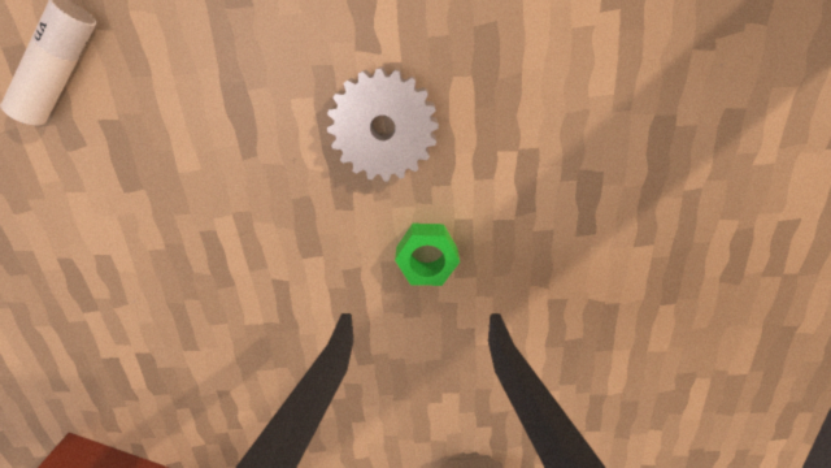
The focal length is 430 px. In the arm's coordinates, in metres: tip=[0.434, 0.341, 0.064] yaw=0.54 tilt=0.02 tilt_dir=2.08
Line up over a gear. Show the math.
Gear: pixel (374, 143)
Where the gripper would land: (420, 258)
Offset right in the picture: about -0.019 m
Offset up in the picture: about 0.059 m
Picture right, in the arm's axes = (cos(yaw), sin(yaw)) = (cos(0.54), sin(0.54)) = (0.858, 0.514)
Picture up, in the arm's axes = (-sin(yaw), cos(yaw)) = (-0.514, 0.858)
Move = offset right * picture right + offset up * picture up = -0.019 * (0.858, 0.514) + 0.059 * (-0.514, 0.858) = (-0.047, 0.041) m
Goal = tip + move = (0.434, 0.341) + (-0.047, 0.041) = (0.387, 0.382) m
Length of the move = sqrt((-0.047)^2 + 0.041^2) = 0.062 m
Already lined up (within 0.02 m)? 0.062 >= 0.02, so no
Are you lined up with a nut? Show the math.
Nut: pixel (433, 268)
Where the gripper would land: (420, 258)
Offset right in the picture: about 0.006 m
Offset up in the picture: about -0.002 m
Picture right, in the arm's axes = (cos(yaw), sin(yaw)) = (cos(0.54), sin(0.54)) = (0.858, 0.514)
Picture up, in the arm's axes = (-sin(yaw), cos(yaw)) = (-0.514, 0.858)
Move = offset right * picture right + offset up * picture up = 0.006 * (0.858, 0.514) + (-0.002) * (-0.514, 0.858) = (0.006, 0.001) m
Goal = tip + move = (0.434, 0.341) + (0.006, 0.001) = (0.440, 0.342) m
Length of the move = sqrt(0.006^2 + 0.001^2) = 0.006 m
Lined up (within 0.02 m)? 0.006 < 0.02, so yes
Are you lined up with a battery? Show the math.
Battery: pixel (48, 61)
Where the gripper would land: (420, 258)
Offset right in the picture: about -0.140 m
Offset up in the picture: about 0.090 m
Picture right, in the arm's axes = (cos(yaw), sin(yaw)) = (cos(0.54), sin(0.54)) = (0.858, 0.514)
Picture up, in the arm's axes = (-sin(yaw), cos(yaw)) = (-0.514, 0.858)
Move = offset right * picture right + offset up * picture up = -0.140 * (0.858, 0.514) + 0.090 * (-0.514, 0.858) = (-0.166, 0.005) m
Goal = tip + move = (0.434, 0.341) + (-0.166, 0.005) = (0.268, 0.346) m
Length of the move = sqrt((-0.166)^2 + 0.005^2) = 0.166 m
Lined up (within 0.02 m)? 0.166 >= 0.02, so no
